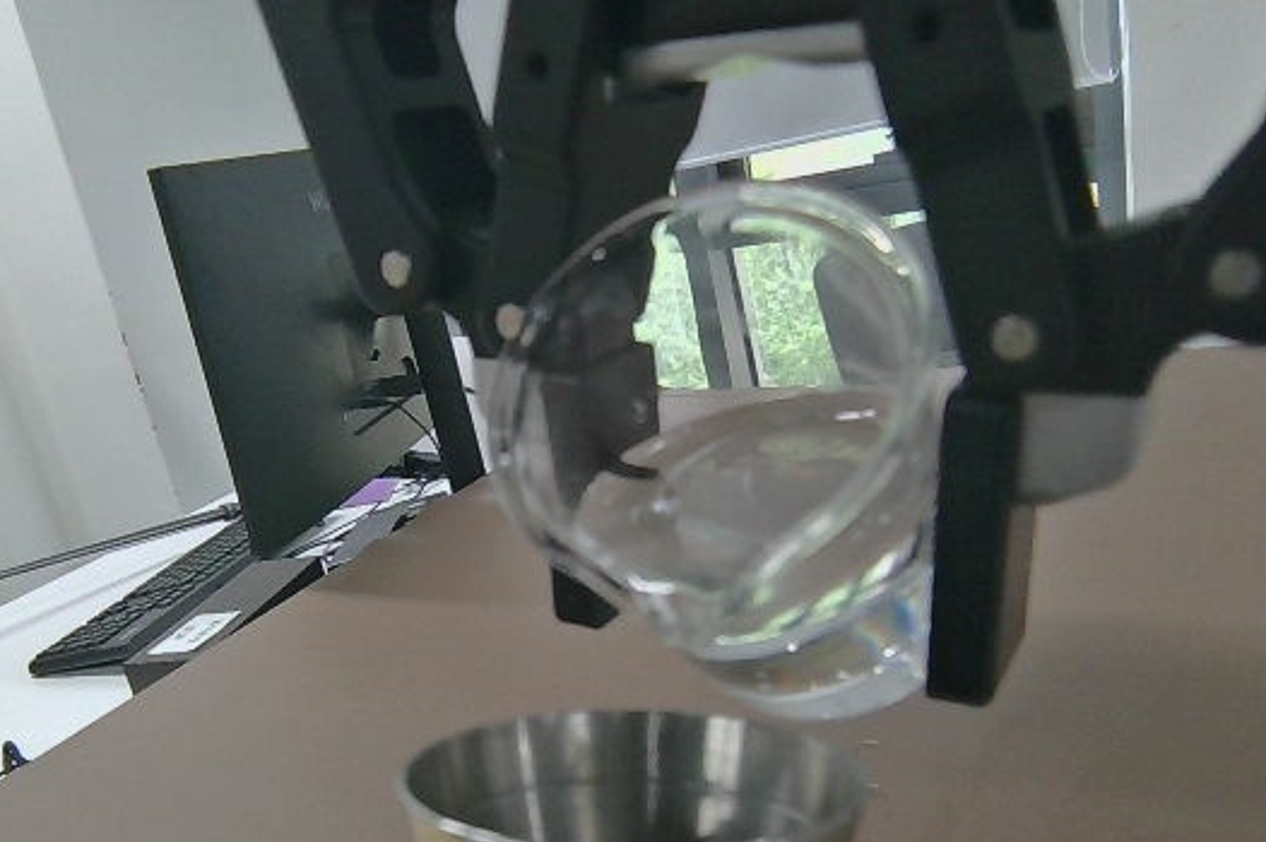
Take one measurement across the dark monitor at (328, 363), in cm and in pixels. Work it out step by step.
Actual size ≈ 31.1 cm
Edge pixels: (271, 155), (362, 484)
Size in the image = sqrt((362 - 271)^2 + (484 - 155)^2) = 341 px
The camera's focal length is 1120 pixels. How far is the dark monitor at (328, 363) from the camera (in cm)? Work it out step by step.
Distance from the camera = focal length * actual size / size in the image = 1120 * 31.1 / 341 = 102.1 cm
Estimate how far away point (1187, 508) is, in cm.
72.3
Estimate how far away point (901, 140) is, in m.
0.111
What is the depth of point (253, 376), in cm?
93.7
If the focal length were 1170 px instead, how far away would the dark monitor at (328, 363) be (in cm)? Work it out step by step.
Distance from the camera = focal length * actual size / size in the image = 1170 * 31.1 / 341 = 106.7 cm
